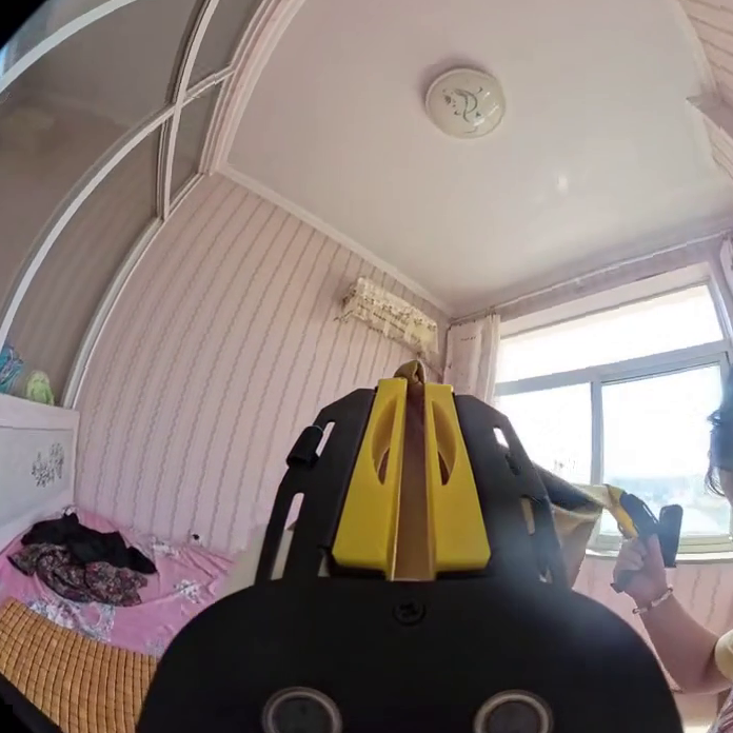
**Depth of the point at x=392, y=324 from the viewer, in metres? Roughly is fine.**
approx. 2.75 metres

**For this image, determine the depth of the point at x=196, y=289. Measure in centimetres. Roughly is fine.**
approx. 190 centimetres

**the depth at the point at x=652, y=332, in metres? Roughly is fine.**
approx. 1.67 metres

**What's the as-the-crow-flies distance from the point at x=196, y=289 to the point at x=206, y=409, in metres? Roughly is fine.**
approx. 0.82 metres

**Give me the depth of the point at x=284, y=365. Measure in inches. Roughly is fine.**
approx. 88 inches

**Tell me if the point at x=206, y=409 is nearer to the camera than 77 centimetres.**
nope

